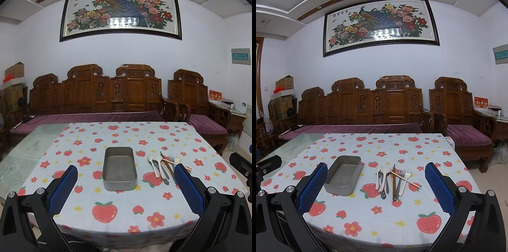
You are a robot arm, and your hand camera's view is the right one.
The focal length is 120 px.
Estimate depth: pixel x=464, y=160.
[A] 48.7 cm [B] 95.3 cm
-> B
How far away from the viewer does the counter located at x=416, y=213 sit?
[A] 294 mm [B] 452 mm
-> A
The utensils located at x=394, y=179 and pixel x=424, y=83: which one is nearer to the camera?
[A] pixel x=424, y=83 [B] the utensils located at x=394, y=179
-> B
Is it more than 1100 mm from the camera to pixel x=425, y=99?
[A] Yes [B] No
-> A
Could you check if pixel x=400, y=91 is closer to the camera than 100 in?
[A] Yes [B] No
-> A
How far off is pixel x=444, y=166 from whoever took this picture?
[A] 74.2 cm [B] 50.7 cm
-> B
